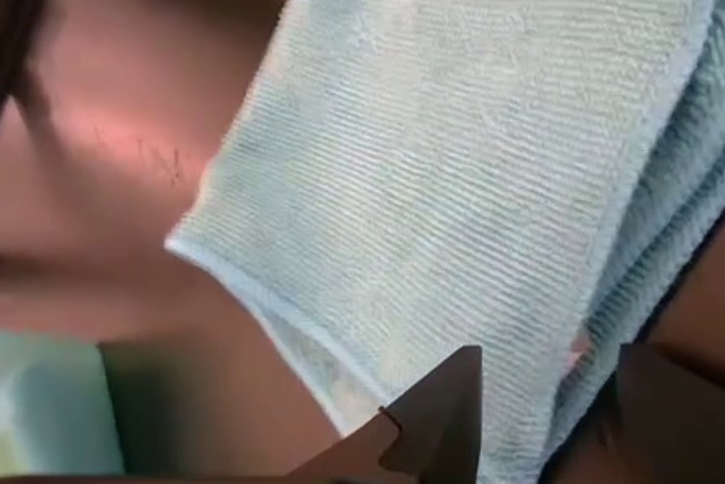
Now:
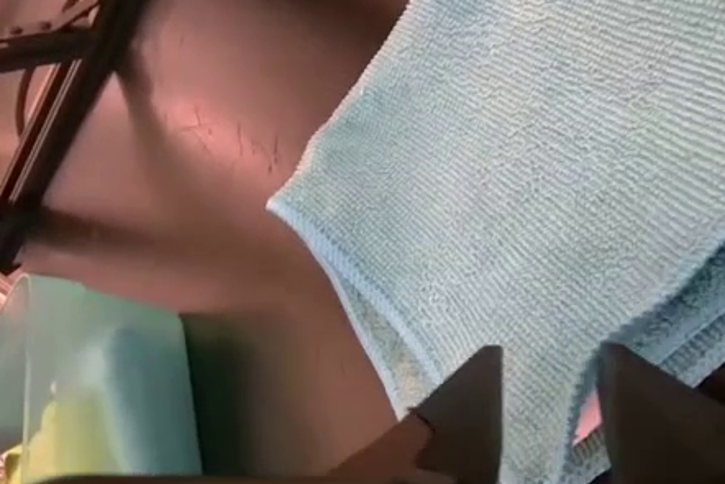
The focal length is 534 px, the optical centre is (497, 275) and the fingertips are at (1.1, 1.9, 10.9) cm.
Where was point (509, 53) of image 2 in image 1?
[390, 42]
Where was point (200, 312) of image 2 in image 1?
[120, 340]
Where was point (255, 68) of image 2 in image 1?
[151, 80]
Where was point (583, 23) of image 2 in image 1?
out of view
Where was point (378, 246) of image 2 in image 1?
[292, 265]
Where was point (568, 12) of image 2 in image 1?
out of view
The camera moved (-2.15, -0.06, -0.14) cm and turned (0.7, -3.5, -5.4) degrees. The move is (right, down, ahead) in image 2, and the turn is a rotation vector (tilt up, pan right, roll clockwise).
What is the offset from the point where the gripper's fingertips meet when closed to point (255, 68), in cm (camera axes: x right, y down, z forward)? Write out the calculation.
Same point in image 1: (151, 80)
Lens distortion: small
Corrected for the turn = (151, 80) rotated by (-0.7, 3.5, 5.4) degrees = (215, 65)
Shift in x = 215 - 255 = -40 px
Pixels from centre = 215 - 497 = -282 px
Depth = (focal length * move right - pixels from centre * move ahead) / shift = (534 * (-2.15) - (-282) * (-0.14)) / (-40) = (-1148.1 - 39.48) / (-40) = -1187.58 / (-40) = 29.7 cm
Right of the camera ≈ -13.7 cm
Down from the camera ≈ -11.7 cm
Offset = (right, down, depth) - fingertips = (-13.7, -11.7, 29.7) - (1.1, 1.9, 10.9) = (-14.8, -13.6, 18.8) cm
Between the fingers? no
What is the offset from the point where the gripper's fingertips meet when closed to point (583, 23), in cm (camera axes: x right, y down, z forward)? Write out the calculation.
Same point in image 1: out of view, so can't triangulate
Estimated depth ≈ 14.2 cm
Right of the camera = (x - centre x) * depth / focal length = (583 - 497) * 14.2 / 534 = 2.3 cm
Down from the camera = (y - centre y) * depth / focal length = (23 - 275) * 14.2 / 534 = -6.7 cm
Offset = (right, down, depth) - fingertips = (2.3, -6.7, 14.2) - (1.1, 1.9, 10.9) = (1.2, -8.6, 3.3) cm
Between the fingers? no
